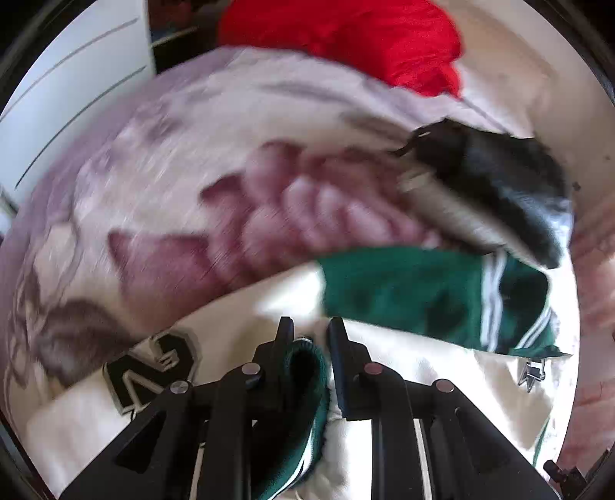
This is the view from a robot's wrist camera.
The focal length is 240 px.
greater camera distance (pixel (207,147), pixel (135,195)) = Pixel (207,147)
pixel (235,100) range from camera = 33.6 centimetres
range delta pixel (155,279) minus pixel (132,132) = -8.7 centimetres
